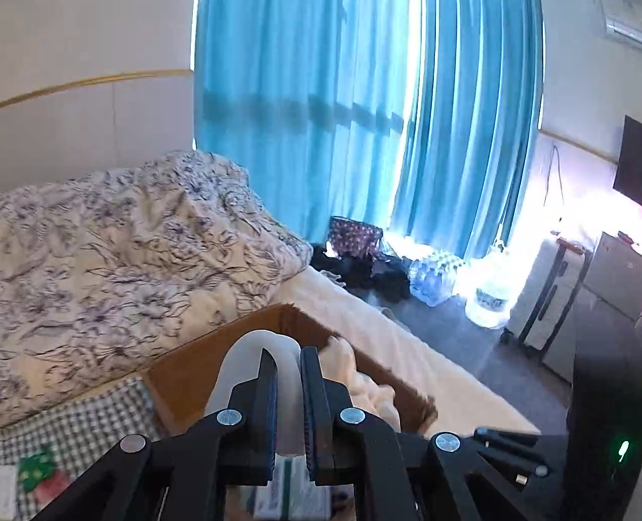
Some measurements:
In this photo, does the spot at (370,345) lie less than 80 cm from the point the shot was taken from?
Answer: Yep
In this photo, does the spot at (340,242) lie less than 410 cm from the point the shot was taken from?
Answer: Yep
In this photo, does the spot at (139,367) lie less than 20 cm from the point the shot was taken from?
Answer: Nope
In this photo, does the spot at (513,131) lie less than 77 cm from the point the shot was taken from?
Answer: Nope
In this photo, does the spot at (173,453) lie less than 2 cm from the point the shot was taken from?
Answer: Nope
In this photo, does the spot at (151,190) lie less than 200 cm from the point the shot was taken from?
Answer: Yep
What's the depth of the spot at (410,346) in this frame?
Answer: 59.1 cm
